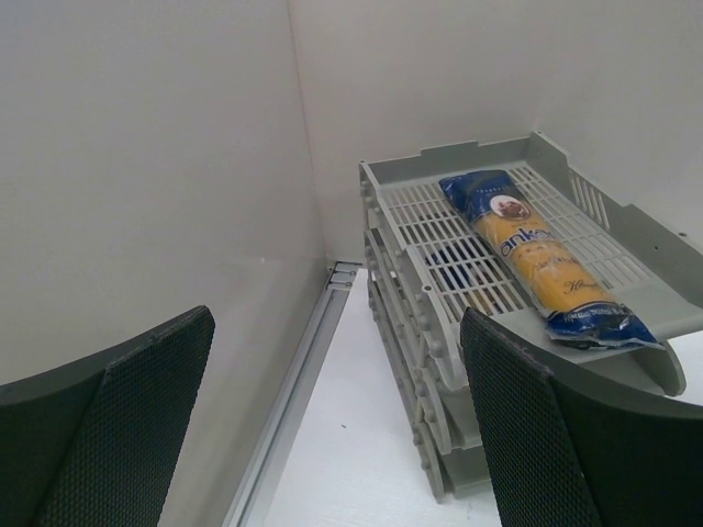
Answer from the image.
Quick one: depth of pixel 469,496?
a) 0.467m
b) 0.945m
a) 0.467m
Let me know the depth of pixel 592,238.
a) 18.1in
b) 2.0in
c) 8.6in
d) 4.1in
a) 18.1in
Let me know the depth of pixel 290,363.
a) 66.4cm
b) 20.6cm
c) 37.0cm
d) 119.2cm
a) 66.4cm
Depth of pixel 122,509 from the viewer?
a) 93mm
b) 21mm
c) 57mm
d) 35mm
a) 93mm
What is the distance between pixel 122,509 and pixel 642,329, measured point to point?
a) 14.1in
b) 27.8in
a) 14.1in
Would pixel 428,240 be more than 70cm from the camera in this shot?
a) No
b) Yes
a) No
